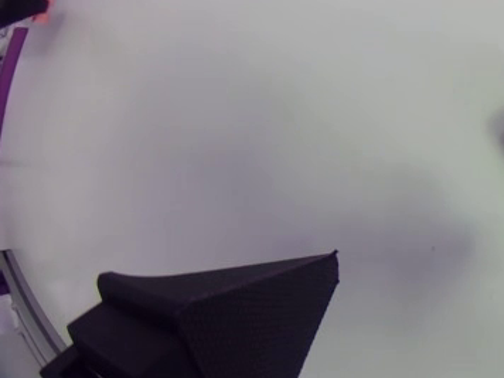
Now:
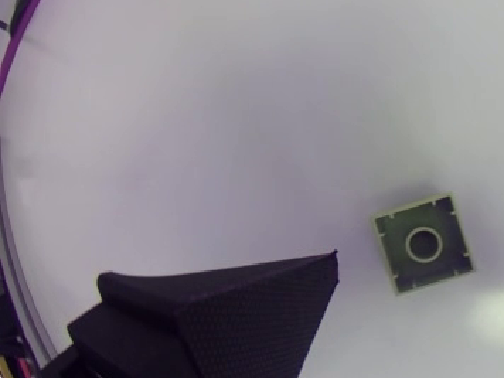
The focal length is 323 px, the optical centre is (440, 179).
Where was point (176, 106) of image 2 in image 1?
[361, 60]
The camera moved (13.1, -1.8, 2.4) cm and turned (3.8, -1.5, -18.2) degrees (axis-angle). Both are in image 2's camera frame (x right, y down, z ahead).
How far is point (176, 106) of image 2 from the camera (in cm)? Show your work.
Match in image 1: (361, 60)
Lens distortion: too large to triangulate
Depth by eye ~ 13.1 cm
